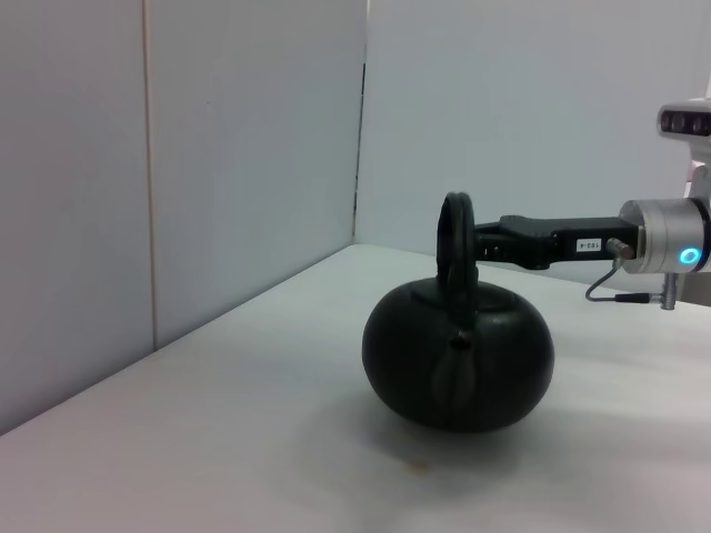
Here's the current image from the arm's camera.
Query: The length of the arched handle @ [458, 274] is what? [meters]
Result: 0.092 m
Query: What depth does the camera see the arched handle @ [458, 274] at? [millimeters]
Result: 446 mm
